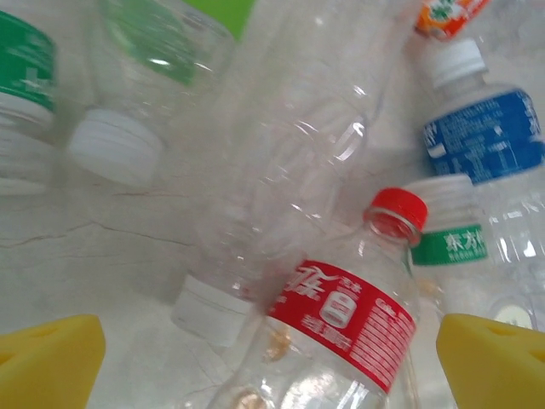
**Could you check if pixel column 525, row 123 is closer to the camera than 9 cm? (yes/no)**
No

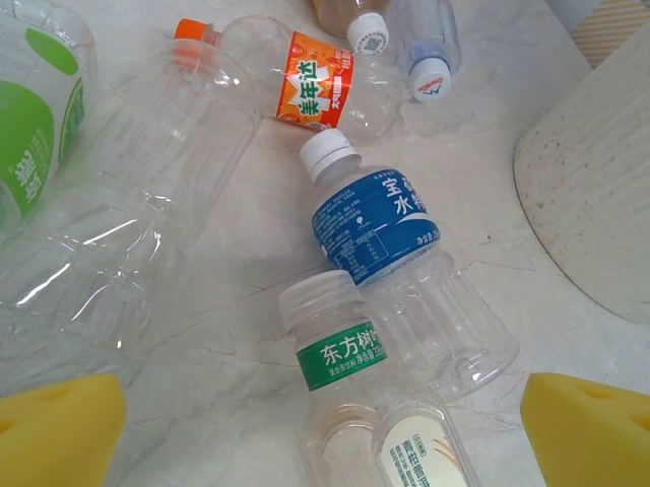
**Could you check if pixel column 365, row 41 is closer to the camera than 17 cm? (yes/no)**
No

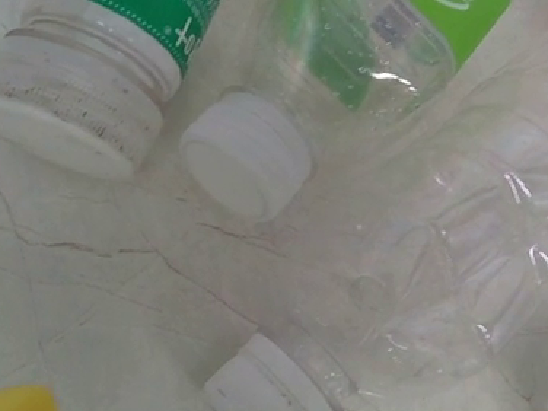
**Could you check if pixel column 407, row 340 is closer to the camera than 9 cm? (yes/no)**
No

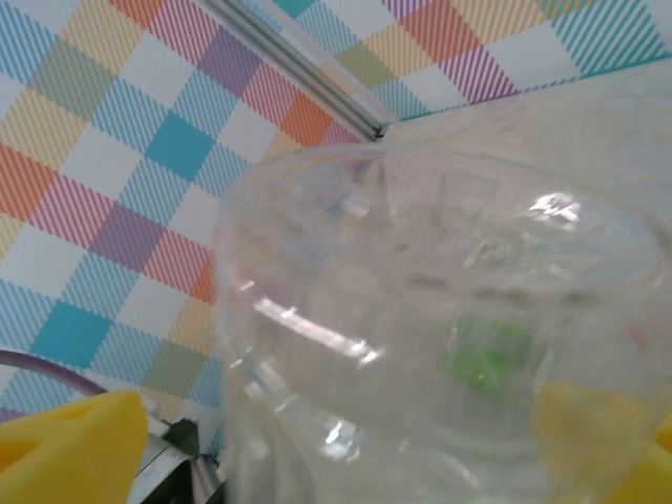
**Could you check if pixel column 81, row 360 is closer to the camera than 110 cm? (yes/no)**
Yes

